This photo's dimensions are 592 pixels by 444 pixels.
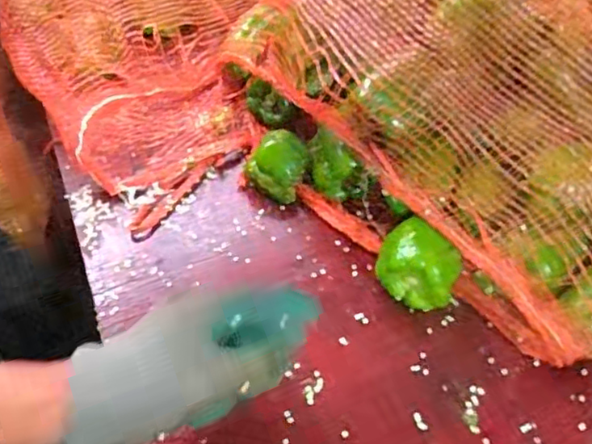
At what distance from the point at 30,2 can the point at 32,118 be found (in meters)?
0.141

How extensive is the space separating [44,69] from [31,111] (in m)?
0.119

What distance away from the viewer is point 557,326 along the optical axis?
48.3 centimetres

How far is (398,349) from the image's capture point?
0.512 metres

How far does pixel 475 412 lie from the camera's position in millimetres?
482

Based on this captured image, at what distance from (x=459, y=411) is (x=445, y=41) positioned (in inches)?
11.88

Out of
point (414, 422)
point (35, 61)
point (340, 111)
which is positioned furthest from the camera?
point (35, 61)

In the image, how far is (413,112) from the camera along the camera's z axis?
1.696 ft

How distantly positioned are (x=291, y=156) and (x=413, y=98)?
12.8 centimetres

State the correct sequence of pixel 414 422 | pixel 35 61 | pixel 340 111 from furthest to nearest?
pixel 35 61 → pixel 340 111 → pixel 414 422

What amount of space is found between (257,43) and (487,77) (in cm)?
24.2

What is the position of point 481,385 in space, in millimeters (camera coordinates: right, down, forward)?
(148, 131, 498)

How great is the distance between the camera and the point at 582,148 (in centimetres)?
49.5

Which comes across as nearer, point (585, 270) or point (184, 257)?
point (585, 270)

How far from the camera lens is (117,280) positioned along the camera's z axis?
1.760 feet

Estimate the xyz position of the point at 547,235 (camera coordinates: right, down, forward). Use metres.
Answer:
(0.200, 0.010, 0.496)

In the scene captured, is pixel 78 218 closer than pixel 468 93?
No

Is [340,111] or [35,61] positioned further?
[35,61]

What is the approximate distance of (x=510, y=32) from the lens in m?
0.502

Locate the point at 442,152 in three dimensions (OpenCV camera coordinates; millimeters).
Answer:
(123, -59, 520)

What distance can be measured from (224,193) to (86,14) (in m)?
0.264

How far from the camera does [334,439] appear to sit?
0.463m

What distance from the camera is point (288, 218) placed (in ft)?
1.934
